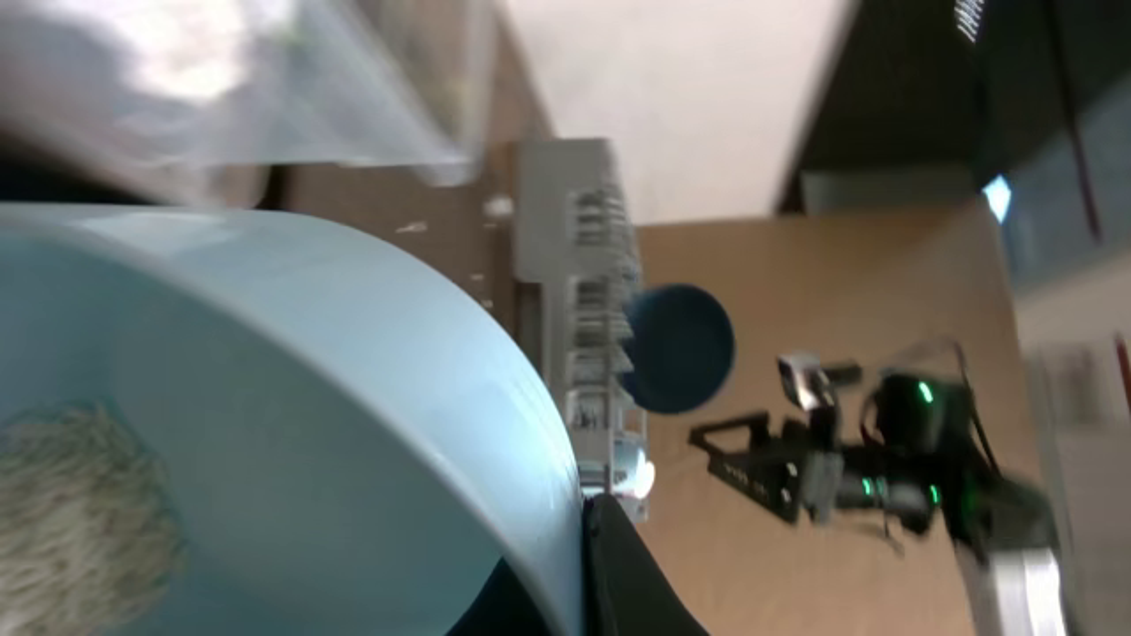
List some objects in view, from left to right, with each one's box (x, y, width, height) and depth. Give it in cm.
1. clear plastic container: [0, 0, 495, 203]; 17.9 cm
2. white dish rack: [514, 140, 140, 381]; 60.6 cm

